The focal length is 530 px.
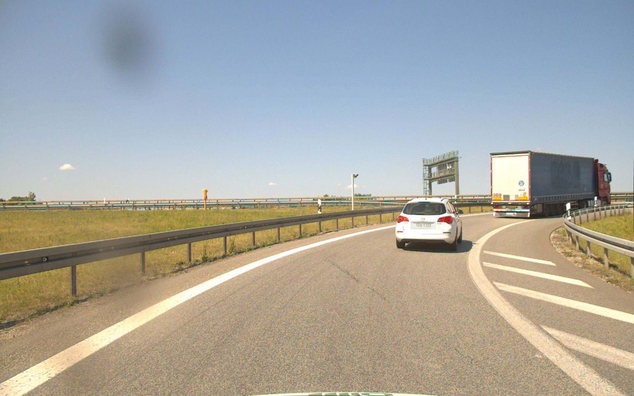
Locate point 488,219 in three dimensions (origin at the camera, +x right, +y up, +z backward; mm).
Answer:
(9753, -1405, -31297)

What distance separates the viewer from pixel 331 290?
28.3 ft

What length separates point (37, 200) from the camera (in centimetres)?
5793

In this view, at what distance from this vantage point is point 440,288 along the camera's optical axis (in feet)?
29.9

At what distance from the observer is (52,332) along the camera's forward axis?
5.68m

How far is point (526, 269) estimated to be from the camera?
11.8 meters

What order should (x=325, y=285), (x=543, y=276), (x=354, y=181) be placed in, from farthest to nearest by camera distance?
(x=354, y=181)
(x=543, y=276)
(x=325, y=285)

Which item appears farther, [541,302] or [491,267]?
[491,267]

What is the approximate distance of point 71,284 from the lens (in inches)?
357

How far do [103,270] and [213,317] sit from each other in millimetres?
5004

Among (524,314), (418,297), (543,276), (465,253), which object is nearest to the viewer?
(524,314)

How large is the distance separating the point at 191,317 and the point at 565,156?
36946 mm

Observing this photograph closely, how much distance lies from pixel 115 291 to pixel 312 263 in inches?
188

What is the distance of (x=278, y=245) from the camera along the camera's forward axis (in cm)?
1574

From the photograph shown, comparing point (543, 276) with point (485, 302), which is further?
point (543, 276)

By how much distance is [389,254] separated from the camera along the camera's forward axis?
45.8 ft

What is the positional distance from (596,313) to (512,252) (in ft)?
25.6

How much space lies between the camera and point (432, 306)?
7.64 metres

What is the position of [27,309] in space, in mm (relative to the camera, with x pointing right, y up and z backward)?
(-3858, -1430, -6976)

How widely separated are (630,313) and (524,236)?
45.6 feet

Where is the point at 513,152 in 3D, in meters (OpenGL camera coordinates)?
(11.89, 2.49, -33.12)

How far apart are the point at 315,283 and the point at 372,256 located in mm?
4469

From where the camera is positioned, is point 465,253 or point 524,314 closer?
point 524,314
